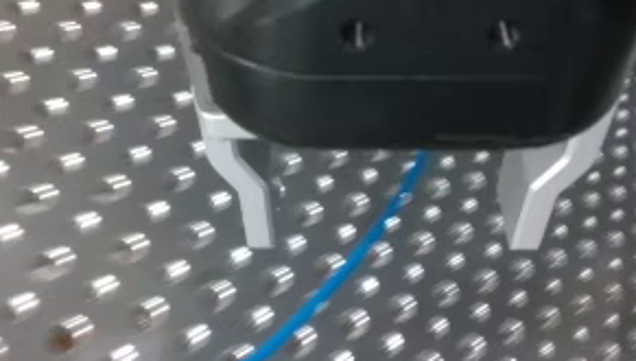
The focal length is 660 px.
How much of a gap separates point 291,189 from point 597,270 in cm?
13.6

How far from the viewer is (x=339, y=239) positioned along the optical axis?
0.224 meters

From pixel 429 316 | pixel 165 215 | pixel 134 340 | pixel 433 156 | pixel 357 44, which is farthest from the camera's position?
pixel 433 156

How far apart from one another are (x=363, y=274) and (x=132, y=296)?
0.075 metres

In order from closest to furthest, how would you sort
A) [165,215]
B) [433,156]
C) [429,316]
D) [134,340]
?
[134,340], [165,215], [429,316], [433,156]

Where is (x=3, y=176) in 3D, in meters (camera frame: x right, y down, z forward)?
(-0.087, -0.001, 0.188)

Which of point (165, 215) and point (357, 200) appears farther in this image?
point (357, 200)

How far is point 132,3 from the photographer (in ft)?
0.793

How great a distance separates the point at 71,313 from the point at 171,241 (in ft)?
0.115

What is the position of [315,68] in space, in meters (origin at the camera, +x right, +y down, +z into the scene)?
(0.000, -0.014, 0.082)

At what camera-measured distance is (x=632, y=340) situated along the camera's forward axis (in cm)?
25.6

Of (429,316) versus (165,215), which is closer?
(165,215)

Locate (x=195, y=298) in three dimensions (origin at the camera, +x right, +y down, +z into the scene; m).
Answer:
(-0.035, 0.034, 0.191)

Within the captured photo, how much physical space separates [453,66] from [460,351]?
0.159m

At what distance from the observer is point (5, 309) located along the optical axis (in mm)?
169

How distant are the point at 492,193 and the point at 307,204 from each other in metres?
0.086

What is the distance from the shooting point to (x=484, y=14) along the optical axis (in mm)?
75

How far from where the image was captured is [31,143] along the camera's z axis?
0.195 m

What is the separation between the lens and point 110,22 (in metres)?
0.233

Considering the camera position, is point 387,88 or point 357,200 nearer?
point 387,88

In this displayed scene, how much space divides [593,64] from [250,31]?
4.2 cm

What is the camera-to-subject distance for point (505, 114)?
8.7 cm

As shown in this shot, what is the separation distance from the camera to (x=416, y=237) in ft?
0.783
